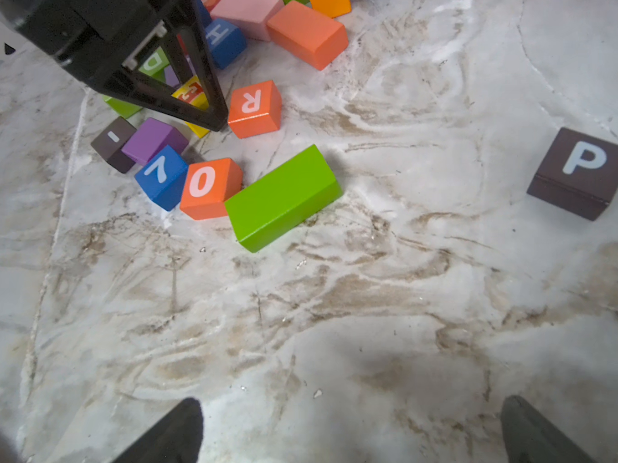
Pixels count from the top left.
The camera sees the green bar @ x=283, y=196 at a depth of 0.16 m.
In the camera picture, the jaws need to travel toward the green bar @ x=283, y=196 by going up.
With respect to the gripper tips, the lateral displacement of the green bar @ x=283, y=196 is 0.04 m to the left.
